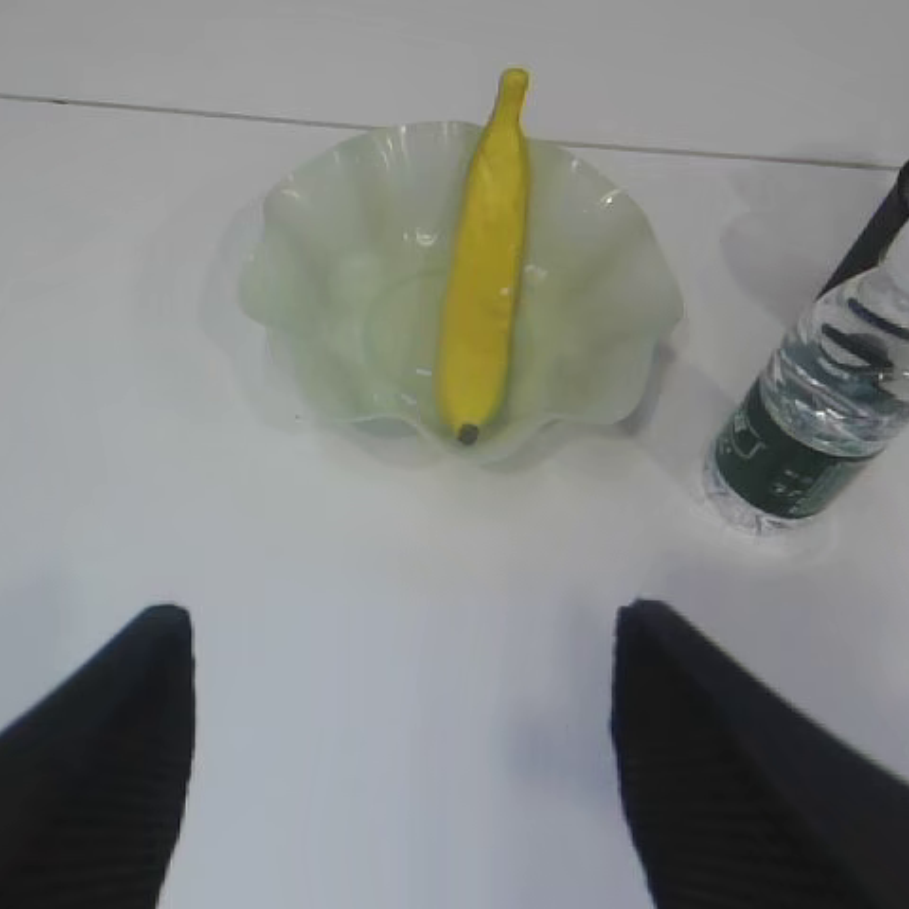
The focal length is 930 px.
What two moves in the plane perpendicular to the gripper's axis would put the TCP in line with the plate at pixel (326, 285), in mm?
Left 38 mm; down 38 mm

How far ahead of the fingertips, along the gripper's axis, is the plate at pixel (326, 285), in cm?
39.6 cm

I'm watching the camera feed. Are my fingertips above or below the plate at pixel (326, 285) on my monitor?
Below

